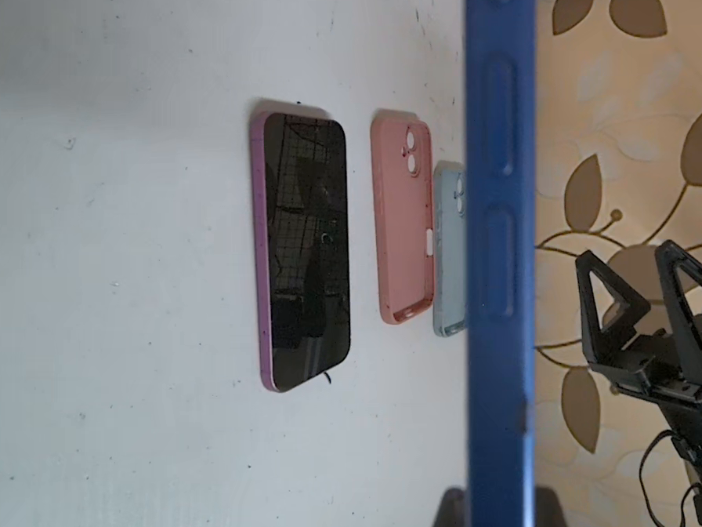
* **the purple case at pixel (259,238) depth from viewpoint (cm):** 31.0
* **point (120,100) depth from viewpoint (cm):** 25.0
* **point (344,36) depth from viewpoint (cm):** 36.8
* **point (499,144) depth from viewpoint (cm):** 5.7
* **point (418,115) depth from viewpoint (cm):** 45.4
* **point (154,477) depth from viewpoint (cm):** 27.2
